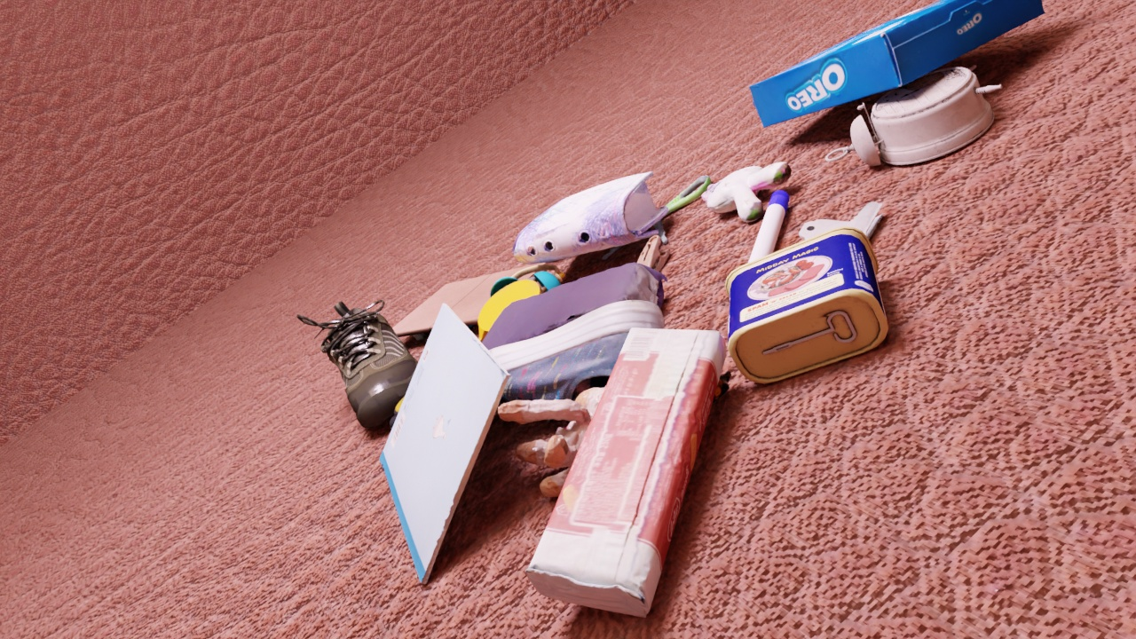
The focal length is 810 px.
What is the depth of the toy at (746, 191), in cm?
89.5
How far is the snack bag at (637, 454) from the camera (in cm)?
55.5
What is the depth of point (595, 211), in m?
0.931
